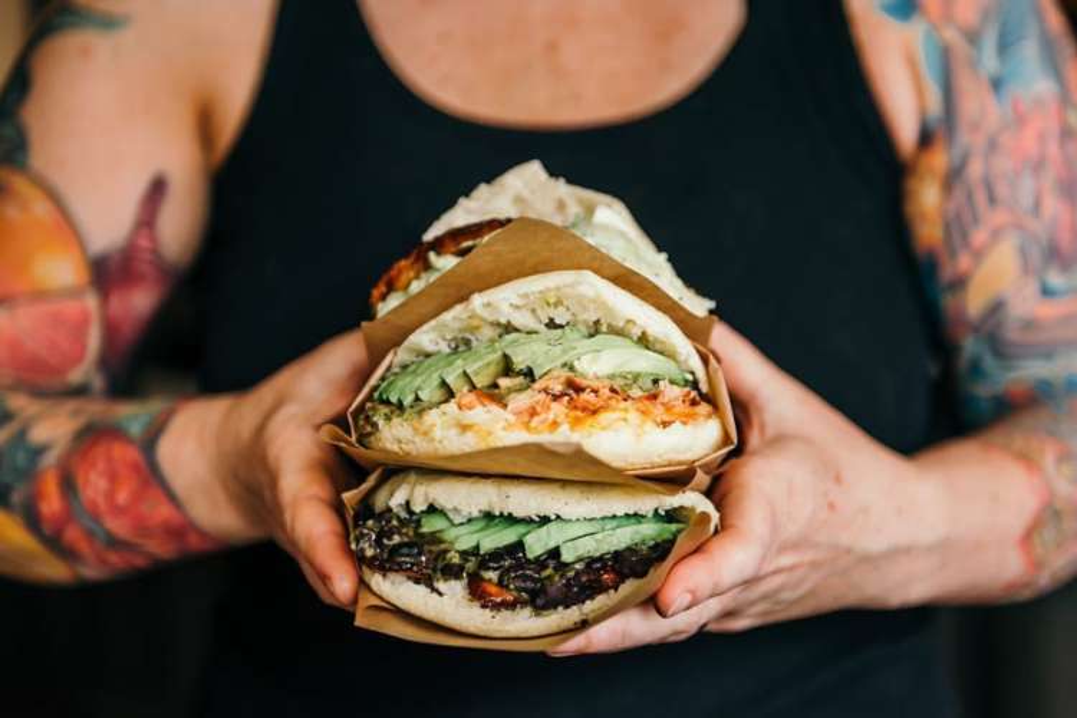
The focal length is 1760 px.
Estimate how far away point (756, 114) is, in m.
0.795
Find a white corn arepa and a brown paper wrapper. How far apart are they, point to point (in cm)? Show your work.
White corn arepa: at (523, 507), depth: about 59.2 cm
Brown paper wrapper: at (546, 451), depth: about 55.7 cm
Difference across the image: about 2.2 cm
Depth difference = 59.2 - 55.7 = 3.5 cm
Total distance = sqrt(difference across the image^2 + depth difference^2) = sqrt(2.2^2 + 3.5^2) = 4.1 cm
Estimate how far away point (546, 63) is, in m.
0.800
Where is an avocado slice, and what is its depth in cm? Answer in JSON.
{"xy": [618, 540], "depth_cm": 59.2}
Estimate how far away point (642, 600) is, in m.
0.591
